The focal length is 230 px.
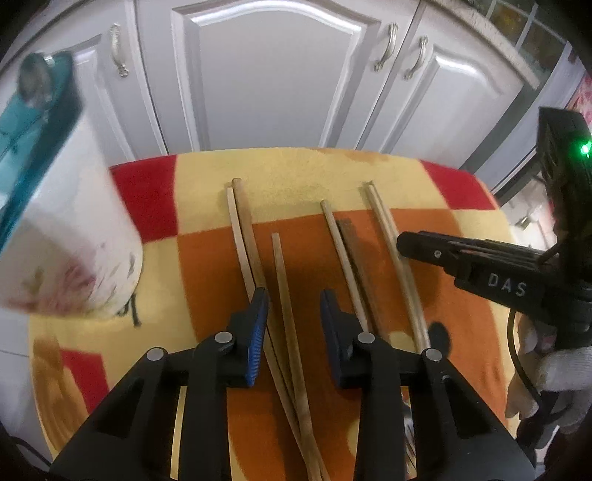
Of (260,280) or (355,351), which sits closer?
(355,351)

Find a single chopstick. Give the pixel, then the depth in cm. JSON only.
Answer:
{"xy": [281, 278], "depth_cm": 14.9}

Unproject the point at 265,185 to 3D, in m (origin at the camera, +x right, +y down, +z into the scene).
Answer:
(-0.022, -0.046, 0.182)

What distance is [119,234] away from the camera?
0.10m

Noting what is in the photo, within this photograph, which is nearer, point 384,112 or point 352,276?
point 352,276

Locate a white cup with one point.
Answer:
[74, 241]

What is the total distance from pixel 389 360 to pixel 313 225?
4.79 inches

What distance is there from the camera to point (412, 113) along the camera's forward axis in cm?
41.5

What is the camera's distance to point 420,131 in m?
0.47

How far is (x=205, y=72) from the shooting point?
28.1 centimetres

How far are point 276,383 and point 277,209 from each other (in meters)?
0.12

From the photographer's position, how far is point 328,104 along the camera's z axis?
0.39 meters

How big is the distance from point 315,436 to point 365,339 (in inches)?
3.75

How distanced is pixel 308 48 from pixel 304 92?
9.4 cm

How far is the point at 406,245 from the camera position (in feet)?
0.48

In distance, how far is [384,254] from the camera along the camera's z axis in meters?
0.17

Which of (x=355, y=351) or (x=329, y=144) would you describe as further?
(x=329, y=144)

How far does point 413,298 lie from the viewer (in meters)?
0.15

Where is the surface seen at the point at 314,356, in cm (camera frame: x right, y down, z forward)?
(1.3, 7.2, 13.0)
